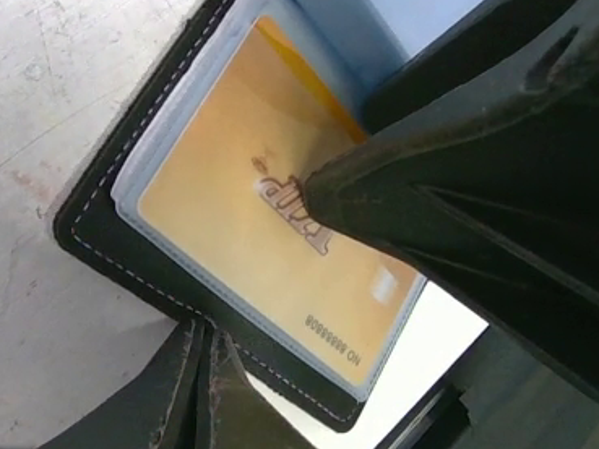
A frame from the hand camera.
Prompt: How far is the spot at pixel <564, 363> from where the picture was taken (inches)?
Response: 4.7 in

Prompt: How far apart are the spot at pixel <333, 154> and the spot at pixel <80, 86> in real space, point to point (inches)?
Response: 2.5 in

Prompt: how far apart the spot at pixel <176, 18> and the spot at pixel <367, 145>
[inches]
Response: 1.9 in

